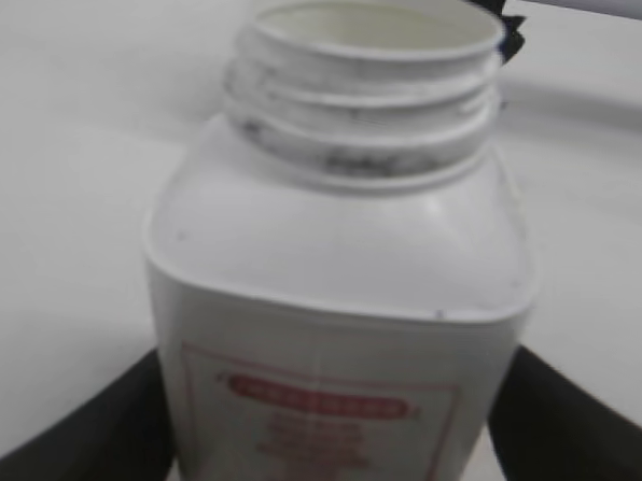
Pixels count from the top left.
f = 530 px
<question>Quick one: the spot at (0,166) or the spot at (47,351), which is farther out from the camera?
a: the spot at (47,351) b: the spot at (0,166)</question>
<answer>b</answer>
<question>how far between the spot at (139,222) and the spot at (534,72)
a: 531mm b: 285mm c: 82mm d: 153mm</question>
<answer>b</answer>
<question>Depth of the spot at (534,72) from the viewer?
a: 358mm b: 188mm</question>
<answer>a</answer>
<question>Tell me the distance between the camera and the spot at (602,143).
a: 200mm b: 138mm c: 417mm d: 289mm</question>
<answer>d</answer>
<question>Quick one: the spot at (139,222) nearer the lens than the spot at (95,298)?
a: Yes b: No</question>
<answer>b</answer>
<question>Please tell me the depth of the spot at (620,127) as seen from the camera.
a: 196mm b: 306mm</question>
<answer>b</answer>
